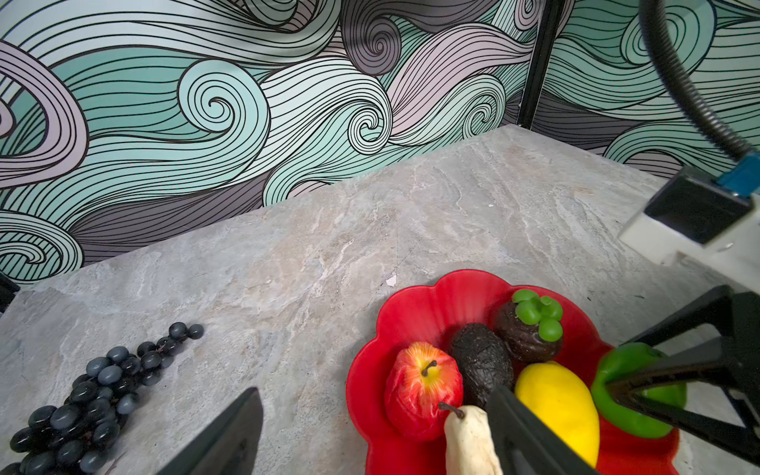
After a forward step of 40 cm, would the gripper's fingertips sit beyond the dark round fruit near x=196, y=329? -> Yep
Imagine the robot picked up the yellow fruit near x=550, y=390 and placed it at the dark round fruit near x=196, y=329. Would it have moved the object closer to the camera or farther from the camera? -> Farther
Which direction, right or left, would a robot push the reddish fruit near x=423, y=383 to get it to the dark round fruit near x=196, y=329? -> Left
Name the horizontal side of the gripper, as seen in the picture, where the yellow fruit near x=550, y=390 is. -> Right
